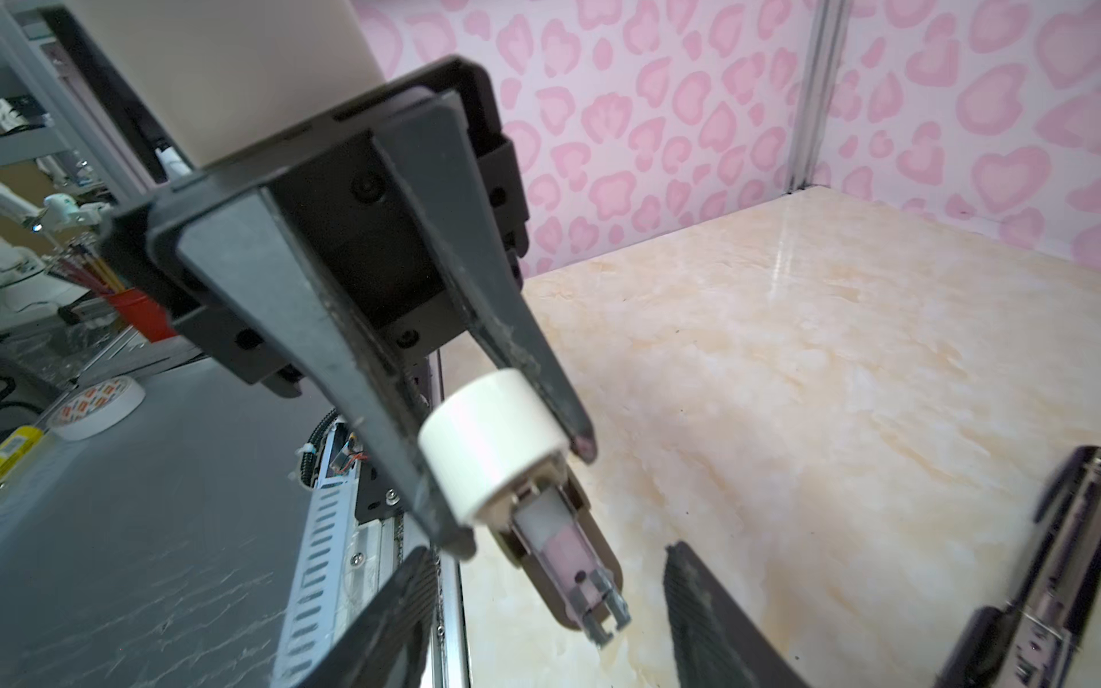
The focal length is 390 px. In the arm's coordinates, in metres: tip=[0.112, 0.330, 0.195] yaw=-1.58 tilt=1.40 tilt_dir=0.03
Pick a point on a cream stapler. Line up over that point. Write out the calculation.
Cream stapler: pixel (495, 441)
Going straight down, the gripper lands at: (543, 564)
Error right in the image ≈ 0.002 m
Error up in the image ≈ -0.008 m (as if seen from straight overhead; perspective puts the point's pixel above the landing spot)
Image right, in the arm's axes = (cos(yaw), sin(yaw)) = (cos(-1.58), sin(-1.58)) = (-0.009, -1.000)
Image up, in the arm's axes = (-sin(yaw), cos(yaw)) = (1.000, -0.009)
Move = error right * image right + error up * image up = 0.002 * (-0.009, -1.000) + (-0.008) * (1.000, -0.009) = (-0.008, -0.002) m
Target = tip + move = (0.112, 0.330) + (-0.008, -0.002) = (0.104, 0.328) m
Distance to move = sqrt((-0.008)^2 + (-0.002)^2) = 0.008 m
Lined up to begin with (within 0.02 m)? 0.008 < 0.02, so yes
